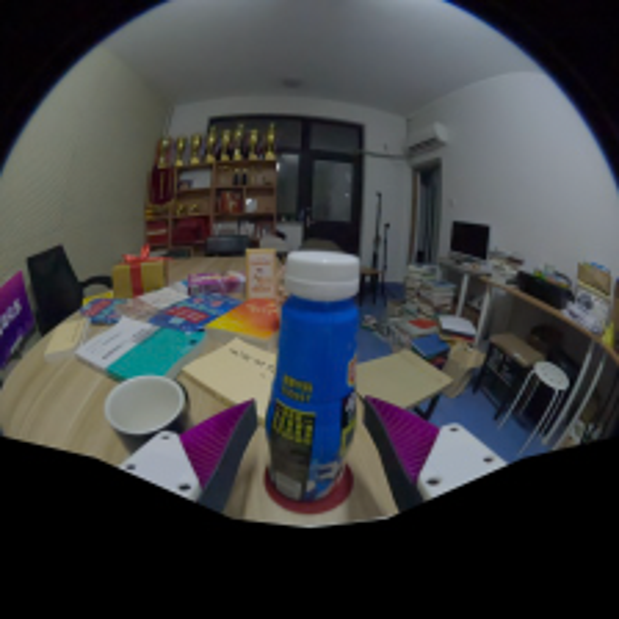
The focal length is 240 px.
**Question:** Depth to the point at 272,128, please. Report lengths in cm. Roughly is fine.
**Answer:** Approximately 258cm.

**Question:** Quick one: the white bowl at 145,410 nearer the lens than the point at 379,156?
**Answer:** yes

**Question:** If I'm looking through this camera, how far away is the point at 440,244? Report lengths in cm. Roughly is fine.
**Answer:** Around 270cm.

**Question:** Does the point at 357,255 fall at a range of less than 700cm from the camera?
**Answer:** yes

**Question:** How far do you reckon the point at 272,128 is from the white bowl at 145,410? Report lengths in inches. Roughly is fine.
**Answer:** Best guess: 139in.

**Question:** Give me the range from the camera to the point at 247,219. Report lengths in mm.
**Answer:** The point at 247,219 sits about 3037mm away.

